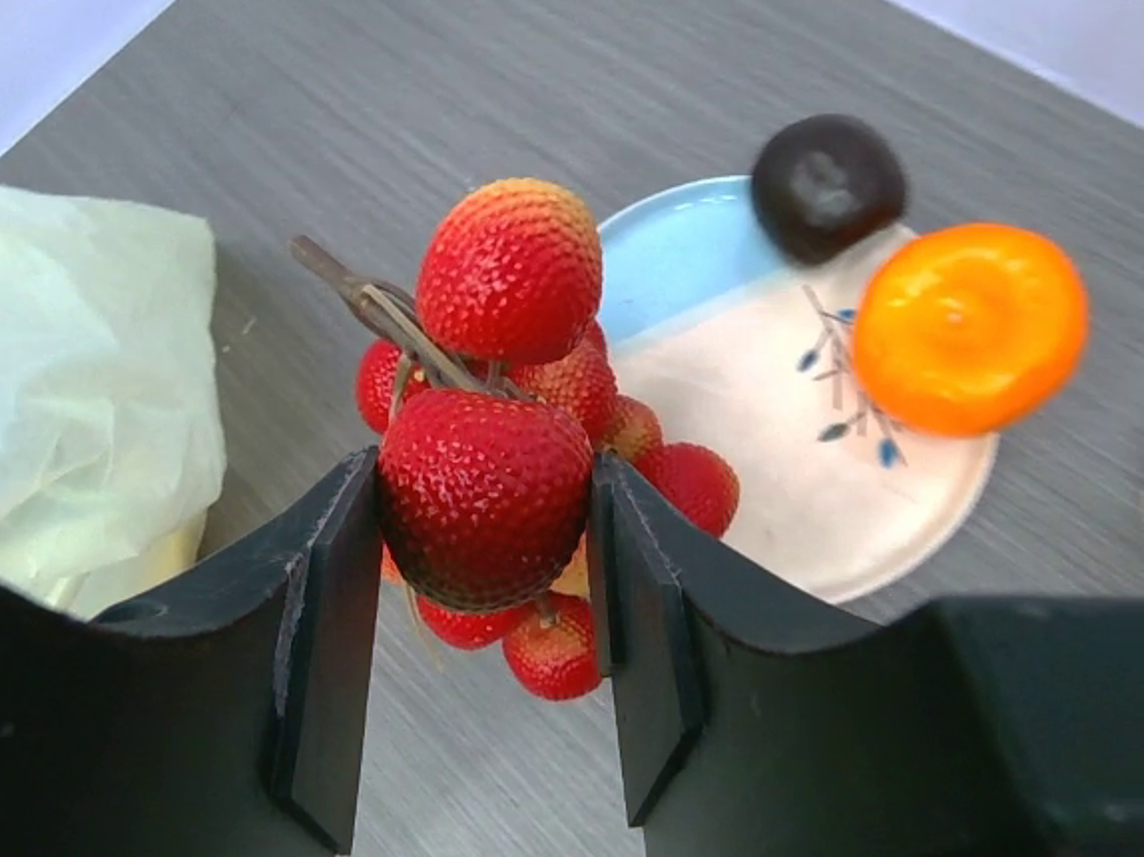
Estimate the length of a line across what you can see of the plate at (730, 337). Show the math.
Real size ≈ 20.4 cm
Opposite edges: (711, 179), (881, 586)
Apparent size = sqrt((881 - 711)^2 + (586 - 179)^2) = 441 px
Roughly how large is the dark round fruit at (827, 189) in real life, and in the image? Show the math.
Real size ≈ 5.7 cm
Opposite edges: (791, 124), (858, 242)
Apparent size = sqrt((858 - 791)^2 + (242 - 124)^2) = 136 px
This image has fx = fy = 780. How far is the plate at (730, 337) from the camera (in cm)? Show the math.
Depth = focal length * real size / apparent size = 780 * 20.4 / 441 = 36.1 cm
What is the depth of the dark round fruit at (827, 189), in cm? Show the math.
Depth = focal length * real size / apparent size = 780 * 5.7 / 136 = 32.7 cm
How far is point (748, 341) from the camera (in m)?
0.36
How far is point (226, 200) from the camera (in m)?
0.46
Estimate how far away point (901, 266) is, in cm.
30.0
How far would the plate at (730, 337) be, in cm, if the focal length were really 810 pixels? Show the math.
Depth = focal length * real size / apparent size = 810 * 20.4 / 441 = 37.5 cm
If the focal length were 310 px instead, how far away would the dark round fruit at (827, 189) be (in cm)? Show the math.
Depth = focal length * real size / apparent size = 310 * 5.7 / 136 = 13.0 cm
